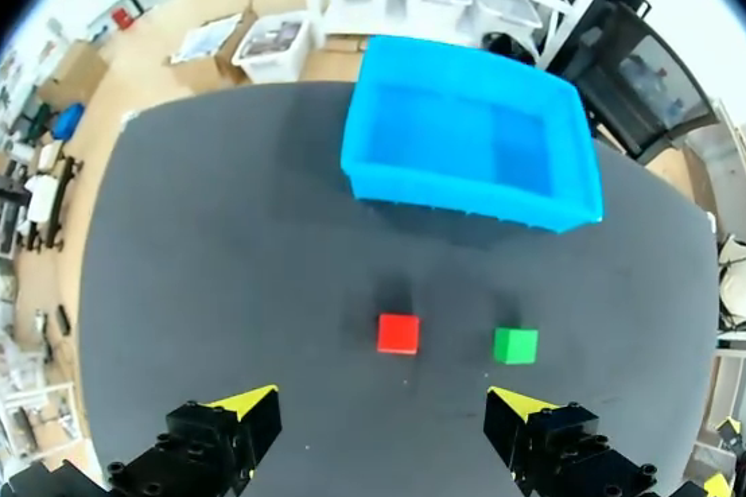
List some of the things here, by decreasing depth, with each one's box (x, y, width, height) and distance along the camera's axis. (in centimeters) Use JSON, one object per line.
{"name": "cardboard box", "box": [323, 35, 41, 18], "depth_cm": 99.6}
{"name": "white plastic bin", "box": [232, 11, 79, 73], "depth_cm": 92.5}
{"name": "blue plastic bin", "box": [341, 36, 262, 196], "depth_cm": 26.3}
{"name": "green cube", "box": [493, 327, 46, 38], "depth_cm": 22.4}
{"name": "red cube", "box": [377, 314, 43, 42], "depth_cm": 22.1}

